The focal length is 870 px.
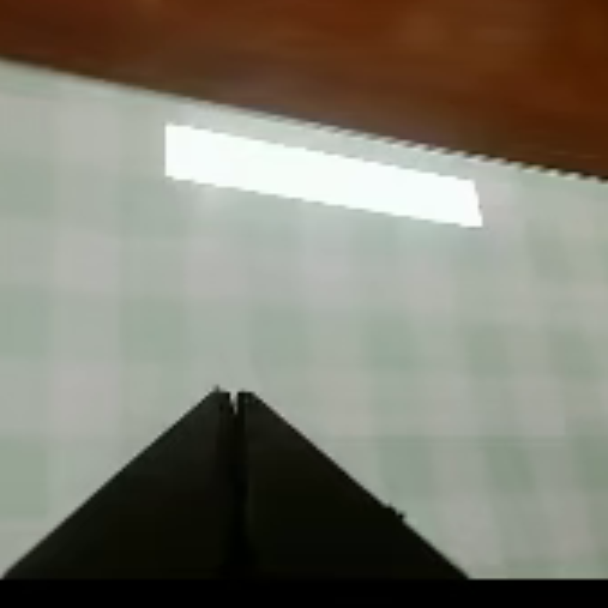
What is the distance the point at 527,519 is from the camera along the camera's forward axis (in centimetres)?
54.4

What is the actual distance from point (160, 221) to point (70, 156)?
63 millimetres

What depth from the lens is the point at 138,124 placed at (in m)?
0.519

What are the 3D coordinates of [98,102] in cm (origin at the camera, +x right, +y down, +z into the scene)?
(-12.3, -12.1, 51.0)

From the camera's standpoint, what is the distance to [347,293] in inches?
21.54

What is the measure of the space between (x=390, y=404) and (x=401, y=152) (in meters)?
0.193

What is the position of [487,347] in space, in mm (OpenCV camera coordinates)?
(121, 29, 582)

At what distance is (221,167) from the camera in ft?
1.765

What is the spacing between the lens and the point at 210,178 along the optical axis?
53.1 centimetres

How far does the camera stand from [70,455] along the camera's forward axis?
1.396 feet

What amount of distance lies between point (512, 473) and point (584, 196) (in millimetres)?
252

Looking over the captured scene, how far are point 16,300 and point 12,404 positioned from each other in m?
0.056

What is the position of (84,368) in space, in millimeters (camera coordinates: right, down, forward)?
(-115, 34, 447)

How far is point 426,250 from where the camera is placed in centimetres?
59.3

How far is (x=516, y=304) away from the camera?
0.610 metres

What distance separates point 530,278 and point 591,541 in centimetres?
18.2

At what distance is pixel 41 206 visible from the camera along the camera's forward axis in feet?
1.539

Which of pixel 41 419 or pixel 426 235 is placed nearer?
pixel 41 419

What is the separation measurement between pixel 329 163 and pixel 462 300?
12.8 centimetres

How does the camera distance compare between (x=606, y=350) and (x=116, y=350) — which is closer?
(x=116, y=350)
